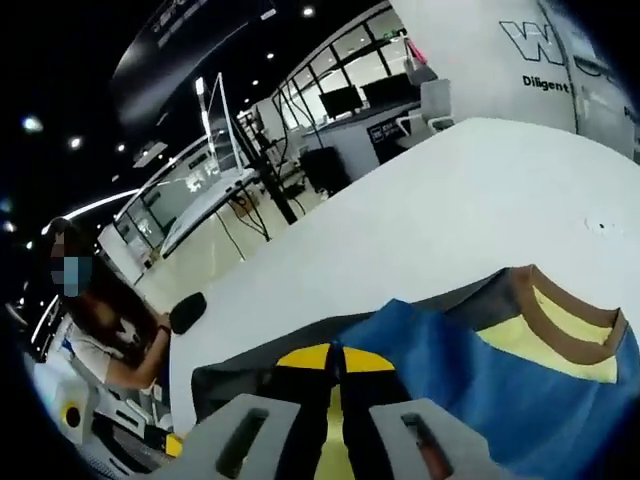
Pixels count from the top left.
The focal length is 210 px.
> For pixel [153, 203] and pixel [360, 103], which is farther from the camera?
pixel [153, 203]
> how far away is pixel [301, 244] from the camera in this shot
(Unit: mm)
341
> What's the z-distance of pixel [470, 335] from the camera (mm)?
115
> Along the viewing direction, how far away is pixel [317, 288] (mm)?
248
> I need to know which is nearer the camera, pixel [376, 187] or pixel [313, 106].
pixel [376, 187]
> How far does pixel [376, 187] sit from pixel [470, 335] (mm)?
331
